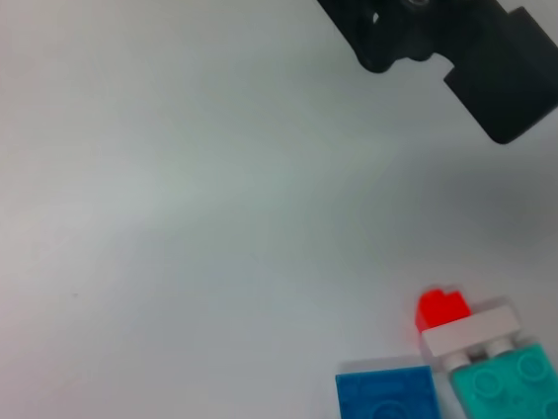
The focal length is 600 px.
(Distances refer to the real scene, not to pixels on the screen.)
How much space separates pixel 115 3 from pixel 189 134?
11.6 cm

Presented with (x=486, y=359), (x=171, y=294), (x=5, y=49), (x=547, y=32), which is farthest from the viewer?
(x=5, y=49)

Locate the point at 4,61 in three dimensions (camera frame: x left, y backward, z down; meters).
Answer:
(0.151, -0.331, -0.081)

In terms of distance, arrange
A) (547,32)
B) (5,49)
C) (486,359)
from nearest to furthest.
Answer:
(486,359), (547,32), (5,49)

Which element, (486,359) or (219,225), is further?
(219,225)

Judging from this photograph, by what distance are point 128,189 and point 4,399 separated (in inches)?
3.88

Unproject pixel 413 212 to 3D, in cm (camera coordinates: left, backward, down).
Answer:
(-5.5, -24.7, 0.1)

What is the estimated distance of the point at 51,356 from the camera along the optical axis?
9.09 inches

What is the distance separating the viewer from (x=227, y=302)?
0.235m

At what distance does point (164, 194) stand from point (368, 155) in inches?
3.65

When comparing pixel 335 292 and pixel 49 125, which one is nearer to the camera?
pixel 335 292

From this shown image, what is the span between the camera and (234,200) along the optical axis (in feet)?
0.857

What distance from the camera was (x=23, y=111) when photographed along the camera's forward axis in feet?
1.008

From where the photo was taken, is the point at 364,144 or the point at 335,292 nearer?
the point at 335,292

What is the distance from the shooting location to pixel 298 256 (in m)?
0.242

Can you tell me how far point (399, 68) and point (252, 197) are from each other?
10.0 centimetres

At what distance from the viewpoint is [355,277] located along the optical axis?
0.234m

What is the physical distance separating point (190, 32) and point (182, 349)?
0.180 m

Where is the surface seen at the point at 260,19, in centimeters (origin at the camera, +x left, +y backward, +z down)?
(1.0, -32.5, -10.3)

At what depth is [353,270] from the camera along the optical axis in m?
0.236

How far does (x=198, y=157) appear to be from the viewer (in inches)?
10.89

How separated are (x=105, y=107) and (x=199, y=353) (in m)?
0.143

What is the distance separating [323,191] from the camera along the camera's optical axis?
0.847ft
